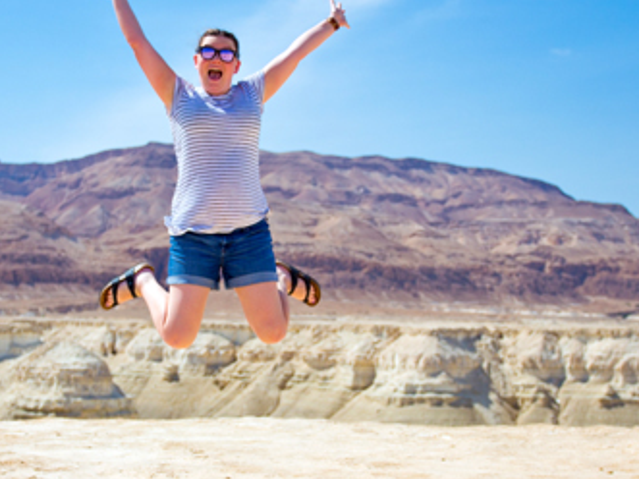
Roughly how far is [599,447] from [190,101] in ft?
20.6

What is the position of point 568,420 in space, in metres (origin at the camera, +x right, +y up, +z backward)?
(9.51, -6.94, -34.68)

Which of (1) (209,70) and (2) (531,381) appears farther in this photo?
(2) (531,381)

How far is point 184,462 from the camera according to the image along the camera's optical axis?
26.9 ft

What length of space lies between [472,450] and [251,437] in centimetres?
261

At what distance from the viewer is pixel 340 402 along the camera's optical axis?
3531cm

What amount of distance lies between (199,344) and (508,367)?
1396cm

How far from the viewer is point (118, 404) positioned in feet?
97.2

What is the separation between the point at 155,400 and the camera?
38.4m

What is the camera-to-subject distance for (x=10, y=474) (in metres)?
7.36

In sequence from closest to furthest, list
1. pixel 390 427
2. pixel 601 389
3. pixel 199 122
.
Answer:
pixel 199 122
pixel 390 427
pixel 601 389

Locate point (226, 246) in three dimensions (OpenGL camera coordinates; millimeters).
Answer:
(-641, -46, -5776)

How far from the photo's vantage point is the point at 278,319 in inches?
232

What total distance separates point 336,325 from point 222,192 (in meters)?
35.5

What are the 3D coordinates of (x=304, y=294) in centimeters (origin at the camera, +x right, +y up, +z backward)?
(-13, -42, -662)

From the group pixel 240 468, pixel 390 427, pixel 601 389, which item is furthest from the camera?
pixel 601 389

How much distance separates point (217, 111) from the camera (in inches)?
223

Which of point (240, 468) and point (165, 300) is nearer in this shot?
point (165, 300)

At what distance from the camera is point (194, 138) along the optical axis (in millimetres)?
5649

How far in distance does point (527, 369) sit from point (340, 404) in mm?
8159

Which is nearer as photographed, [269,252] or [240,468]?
[269,252]

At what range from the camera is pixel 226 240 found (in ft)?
18.9

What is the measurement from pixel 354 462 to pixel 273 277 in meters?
3.28
